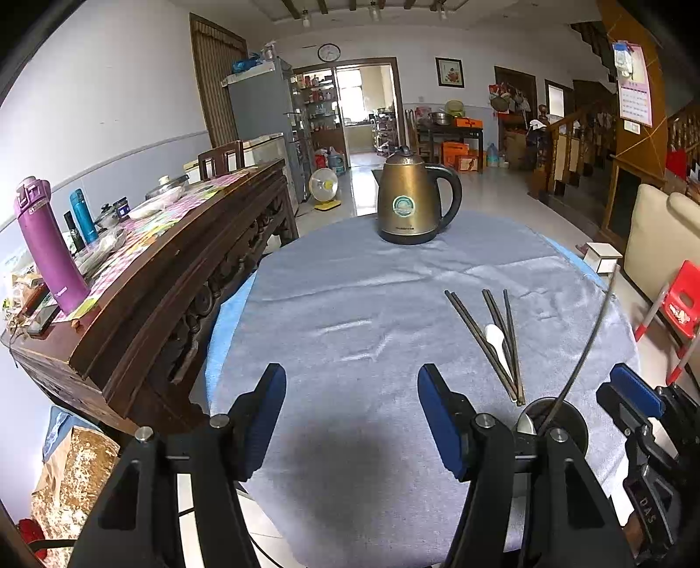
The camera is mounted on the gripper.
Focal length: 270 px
In this image, the depth of the point at (393, 515) is roughly 0.213 metres.
The point at (271, 506) appears at a camera distance of 0.233 metres.
The z-distance from the camera to the point at (519, 399) is 0.288 metres.
Measured from the camera, the point at (458, 109) is 3.389 metres away.
The point at (435, 123) appears at a camera distance of 3.223 metres.
Looking through the camera, the point at (491, 289) is about 0.470 metres away.
